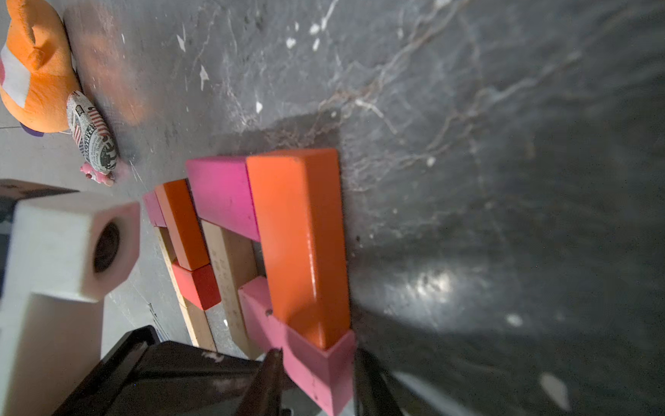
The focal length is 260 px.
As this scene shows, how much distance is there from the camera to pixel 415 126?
0.06 meters

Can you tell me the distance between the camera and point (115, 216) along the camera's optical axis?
3.41 inches

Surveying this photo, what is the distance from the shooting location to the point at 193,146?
153mm

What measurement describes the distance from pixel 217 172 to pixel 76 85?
52.9 centimetres

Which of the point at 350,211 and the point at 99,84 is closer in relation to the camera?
the point at 350,211

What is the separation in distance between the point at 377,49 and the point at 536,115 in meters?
0.04

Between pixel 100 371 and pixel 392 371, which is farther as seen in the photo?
pixel 100 371

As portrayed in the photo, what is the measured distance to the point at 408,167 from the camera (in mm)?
67

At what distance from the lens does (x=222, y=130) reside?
0.12 metres

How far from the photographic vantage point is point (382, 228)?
0.08 m

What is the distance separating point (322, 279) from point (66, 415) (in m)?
0.11

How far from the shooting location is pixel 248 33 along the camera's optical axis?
93 mm

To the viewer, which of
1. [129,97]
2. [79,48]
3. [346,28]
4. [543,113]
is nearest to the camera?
[543,113]

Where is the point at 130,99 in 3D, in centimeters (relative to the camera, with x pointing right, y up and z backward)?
(-18.0, 9.0, -22.3)

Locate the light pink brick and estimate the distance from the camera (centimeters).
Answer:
(317, 371), 9.1 centimeters

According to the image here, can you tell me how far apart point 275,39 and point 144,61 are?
149 mm

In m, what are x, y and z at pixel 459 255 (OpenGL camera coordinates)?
(0.031, -0.011, -0.063)

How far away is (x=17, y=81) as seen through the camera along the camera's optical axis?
0.36 m
